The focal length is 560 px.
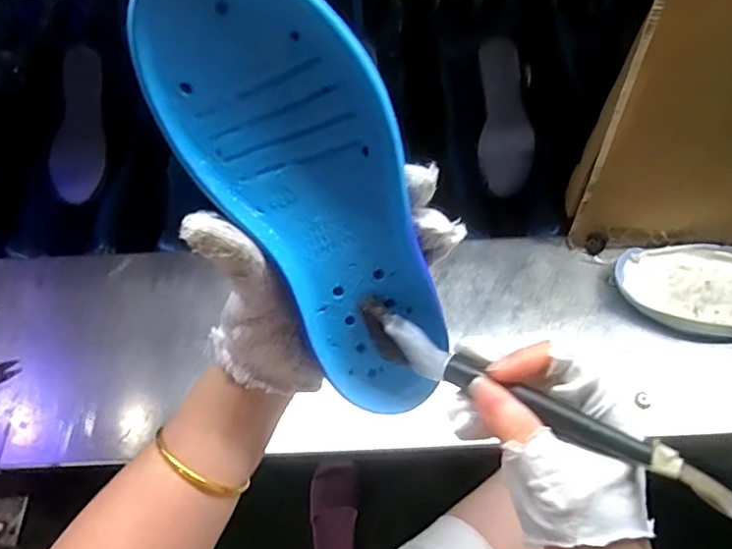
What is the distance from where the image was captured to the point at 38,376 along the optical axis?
2.029 ft

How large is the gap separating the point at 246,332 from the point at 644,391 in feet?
1.442

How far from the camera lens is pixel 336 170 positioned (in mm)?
264

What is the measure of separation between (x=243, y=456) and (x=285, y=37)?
9.07 inches

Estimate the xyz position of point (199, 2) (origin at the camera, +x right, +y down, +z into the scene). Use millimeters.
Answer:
(-61, -100, 209)

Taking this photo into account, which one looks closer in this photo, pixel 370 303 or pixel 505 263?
pixel 370 303

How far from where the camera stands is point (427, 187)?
0.879 ft

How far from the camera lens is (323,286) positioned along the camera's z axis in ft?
0.937

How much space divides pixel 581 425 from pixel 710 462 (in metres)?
0.411

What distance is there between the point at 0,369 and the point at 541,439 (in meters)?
0.606

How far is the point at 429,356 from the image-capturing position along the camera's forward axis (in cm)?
28.5

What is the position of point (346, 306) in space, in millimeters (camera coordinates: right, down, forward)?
(-10, 17, 294)

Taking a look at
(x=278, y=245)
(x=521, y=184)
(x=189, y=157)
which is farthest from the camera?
(x=521, y=184)

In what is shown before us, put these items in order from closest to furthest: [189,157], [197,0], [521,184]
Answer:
1. [197,0]
2. [189,157]
3. [521,184]

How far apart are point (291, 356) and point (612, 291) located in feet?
1.438

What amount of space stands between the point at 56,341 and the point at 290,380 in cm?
43.9

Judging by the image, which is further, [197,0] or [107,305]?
[107,305]

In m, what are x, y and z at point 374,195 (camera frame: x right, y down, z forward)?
(0.005, -0.038, 0.271)

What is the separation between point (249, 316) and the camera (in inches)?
11.34

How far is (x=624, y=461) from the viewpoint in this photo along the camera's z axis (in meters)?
0.246

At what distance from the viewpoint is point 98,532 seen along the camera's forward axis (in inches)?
11.83

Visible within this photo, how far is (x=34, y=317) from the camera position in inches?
25.62

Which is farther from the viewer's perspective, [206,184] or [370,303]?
[370,303]
